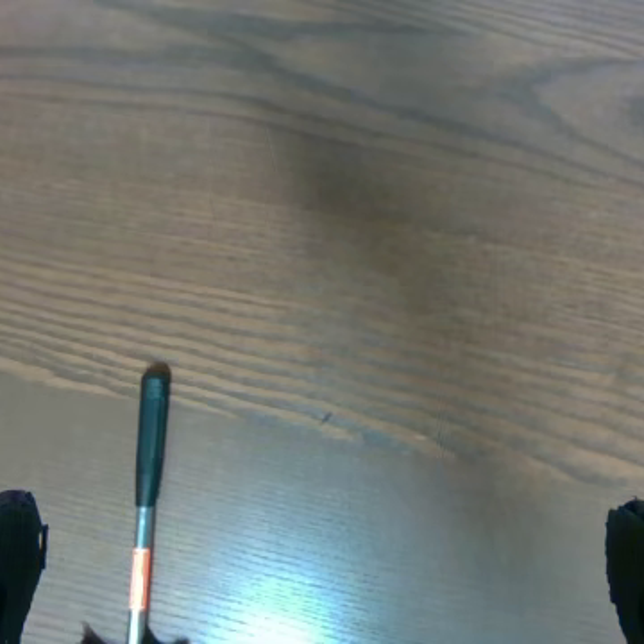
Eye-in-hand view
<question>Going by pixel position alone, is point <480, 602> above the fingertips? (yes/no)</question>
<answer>No</answer>
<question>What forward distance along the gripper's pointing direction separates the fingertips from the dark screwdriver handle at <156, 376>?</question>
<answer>~24.4cm</answer>
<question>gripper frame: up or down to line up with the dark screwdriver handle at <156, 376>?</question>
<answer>Down</answer>
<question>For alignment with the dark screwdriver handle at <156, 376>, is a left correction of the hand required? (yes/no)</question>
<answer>Yes</answer>
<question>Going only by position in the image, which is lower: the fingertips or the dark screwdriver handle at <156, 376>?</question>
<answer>The fingertips</answer>
